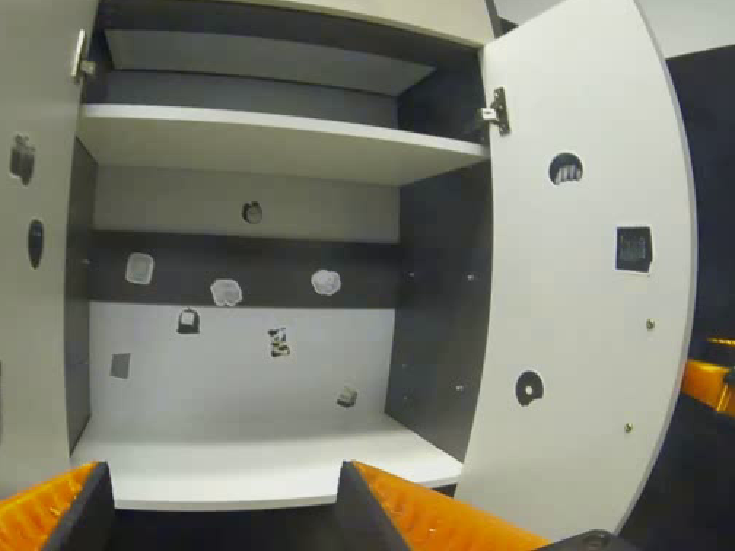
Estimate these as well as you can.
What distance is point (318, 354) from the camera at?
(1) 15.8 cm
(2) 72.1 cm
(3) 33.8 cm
2
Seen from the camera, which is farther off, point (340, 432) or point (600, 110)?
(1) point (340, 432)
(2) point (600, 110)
1
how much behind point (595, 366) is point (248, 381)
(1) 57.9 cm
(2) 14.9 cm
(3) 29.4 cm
3
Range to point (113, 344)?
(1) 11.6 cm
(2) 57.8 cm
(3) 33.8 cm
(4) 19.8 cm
2
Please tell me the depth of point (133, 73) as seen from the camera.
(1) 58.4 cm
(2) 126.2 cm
1
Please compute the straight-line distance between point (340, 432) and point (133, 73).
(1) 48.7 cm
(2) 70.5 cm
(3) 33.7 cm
2
